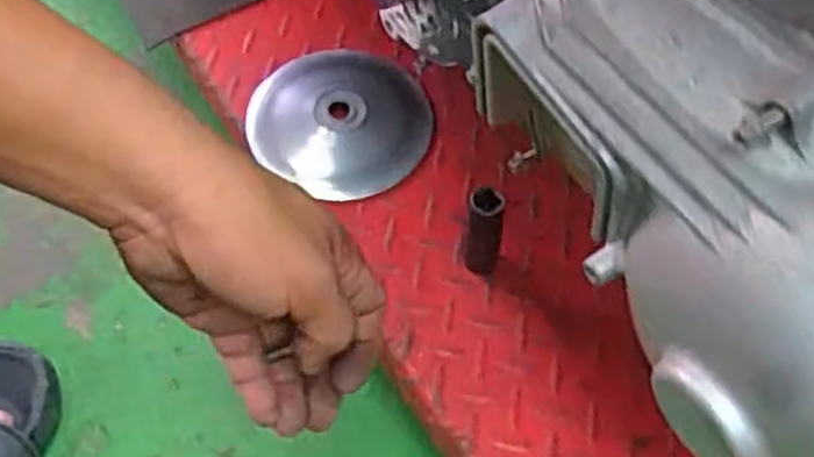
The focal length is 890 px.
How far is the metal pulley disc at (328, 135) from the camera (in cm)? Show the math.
Edges: (244, 128), (435, 129)
True span ≈ 14.3 cm
Apparent span = √((435 − 244)² + (129 − 128)²) = 191 px
Depth = focal length × true span ÷ apparent span = 890 × 14.3 ÷ 191 = 66.6 cm
